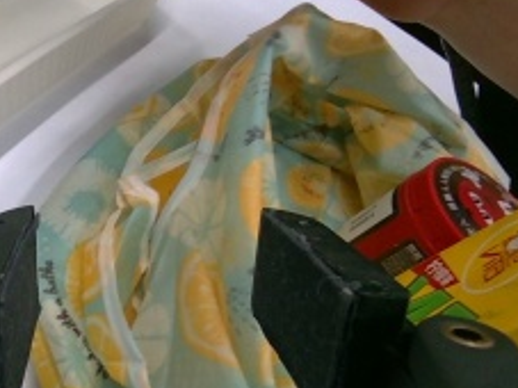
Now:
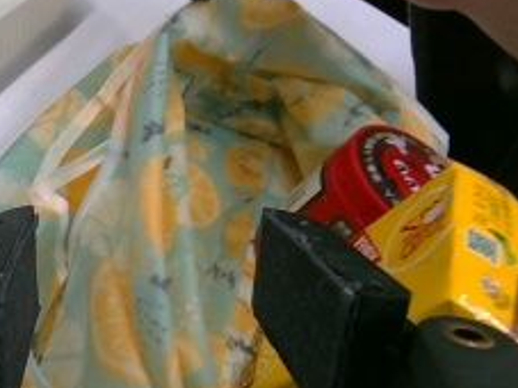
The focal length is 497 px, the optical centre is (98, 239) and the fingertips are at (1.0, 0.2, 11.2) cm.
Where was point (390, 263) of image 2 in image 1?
[469, 285]
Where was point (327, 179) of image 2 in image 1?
[400, 203]
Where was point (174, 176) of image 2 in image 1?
[266, 181]
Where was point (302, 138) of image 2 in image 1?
[368, 165]
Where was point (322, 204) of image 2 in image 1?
[392, 227]
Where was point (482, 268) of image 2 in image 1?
out of view
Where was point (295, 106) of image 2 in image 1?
[365, 133]
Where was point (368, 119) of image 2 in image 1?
[438, 153]
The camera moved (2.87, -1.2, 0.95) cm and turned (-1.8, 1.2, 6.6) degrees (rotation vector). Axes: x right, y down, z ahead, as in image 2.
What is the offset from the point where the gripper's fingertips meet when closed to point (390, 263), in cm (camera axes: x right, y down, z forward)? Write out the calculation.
Match in image 1: (469, 285)
Lens distortion: small
Without the rotation = (469, 285) rotated by (1.8, -1.2, -6.6) degrees = (455, 227)
Parallax in x = 455 - 390 = 65 px
Pixels from centre = 455 - 98 = 357 px
Depth = (focal length * move right - pixels from centre * move ahead) / parallax = (497 * 2.87 - 357 * 0.95) / 65 = (1426.39 - 339.15) / 65 = 1087.24 / 65 = 16.7 cm
Right of the camera = (x - centre x) * depth / focal length = (390 - 98) * 16.7 / 497 = 9.8 cm
Down from the camera = (y - centre y) * depth / focal length = (263 - 239) * 16.7 / 497 = 0.8 cm
From the fingertips = (right, down, depth) - fingertips = (9.8, 0.8, 16.7) - (1.0, 0.2, 11.2) = (8.8, 0.6, 5.5) cm
Between the fingers? no
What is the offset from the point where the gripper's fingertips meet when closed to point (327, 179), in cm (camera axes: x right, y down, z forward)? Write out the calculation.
Match in image 1: (400, 203)
Lens distortion: small
Without the rotation = (400, 203) rotated by (1.8, -1.2, -6.6) degrees = (380, 154)
Parallax in x = 380 - 327 = 53 px
Pixels from centre = 380 - 98 = 282 px
Depth = (focal length * move right - pixels from centre * move ahead) / parallax = (497 * 2.87 - 282 * 0.95) / 53 = (1426.39 - 267.9) / 53 = 1158.49 / 53 = 21.9 cm
Right of the camera = (x - centre x) * depth / focal length = (327 - 98) * 21.9 / 497 = 10.1 cm
Down from the camera = (y - centre y) * depth / focal length = (179 - 239) * 21.9 / 497 = -2.6 cm
From the fingertips = (right, down, depth) - fingertips = (10.1, -2.6, 21.9) - (1.0, 0.2, 11.2) = (9.1, -2.8, 10.7) cm
Between the fingers? no
